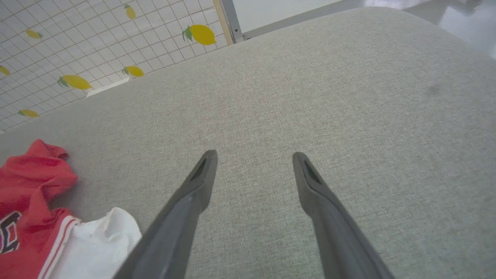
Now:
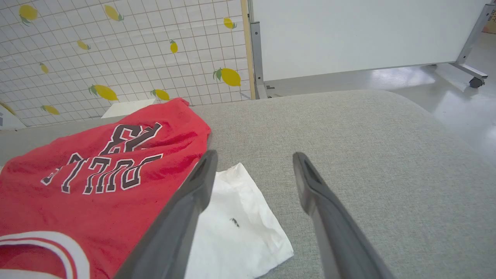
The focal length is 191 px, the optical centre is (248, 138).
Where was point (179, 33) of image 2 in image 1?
out of view
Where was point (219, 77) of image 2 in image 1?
[190, 37]
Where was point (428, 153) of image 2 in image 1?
[429, 63]
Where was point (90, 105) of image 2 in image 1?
[66, 99]
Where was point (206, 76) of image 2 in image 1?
[175, 39]
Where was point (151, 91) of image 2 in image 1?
[122, 70]
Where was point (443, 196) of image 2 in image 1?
[450, 108]
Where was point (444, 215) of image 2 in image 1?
[453, 130]
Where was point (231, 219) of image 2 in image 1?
hidden
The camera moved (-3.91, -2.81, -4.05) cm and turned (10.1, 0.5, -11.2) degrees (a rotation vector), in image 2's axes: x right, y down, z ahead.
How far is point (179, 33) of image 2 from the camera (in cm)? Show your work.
Match in image 1: out of view, so can't triangulate
Depth ≈ 72.6 cm
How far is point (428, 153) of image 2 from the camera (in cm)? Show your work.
Match in image 1: (429, 63)
Lens distortion: too large to triangulate
Depth ≈ 26.3 cm
